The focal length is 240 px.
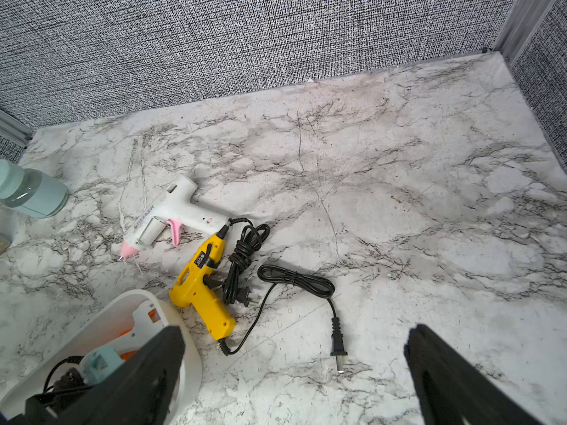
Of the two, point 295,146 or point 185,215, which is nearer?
point 185,215

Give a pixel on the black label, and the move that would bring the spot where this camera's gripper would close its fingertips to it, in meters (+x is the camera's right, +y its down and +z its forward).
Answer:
(200, 261), offset (-0.130, 0.020, 0.271)

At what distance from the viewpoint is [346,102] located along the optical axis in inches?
18.29

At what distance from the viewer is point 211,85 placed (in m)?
0.542

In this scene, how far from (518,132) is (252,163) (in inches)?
17.69

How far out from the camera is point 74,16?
0.449 meters

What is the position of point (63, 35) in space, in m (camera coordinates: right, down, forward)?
(-0.430, -0.324, 0.478)

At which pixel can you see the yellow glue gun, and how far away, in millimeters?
(202, 294), 353 millimeters

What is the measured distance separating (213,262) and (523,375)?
401 mm

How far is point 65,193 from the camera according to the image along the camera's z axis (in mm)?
522

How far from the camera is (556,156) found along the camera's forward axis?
33.8cm

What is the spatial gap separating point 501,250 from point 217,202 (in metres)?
0.439

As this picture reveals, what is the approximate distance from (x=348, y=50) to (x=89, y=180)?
0.599 metres

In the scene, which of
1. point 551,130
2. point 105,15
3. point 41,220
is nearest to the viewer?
point 551,130

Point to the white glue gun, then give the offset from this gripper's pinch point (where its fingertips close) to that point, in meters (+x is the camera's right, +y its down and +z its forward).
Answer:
(180, 215), offset (-0.177, -0.045, 0.315)

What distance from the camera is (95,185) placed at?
0.527m

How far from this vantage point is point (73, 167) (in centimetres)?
56.6

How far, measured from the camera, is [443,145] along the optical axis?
0.381m

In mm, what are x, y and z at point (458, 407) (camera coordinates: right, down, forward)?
(52, 53, 69)

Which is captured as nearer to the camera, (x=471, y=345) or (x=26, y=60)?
(x=471, y=345)
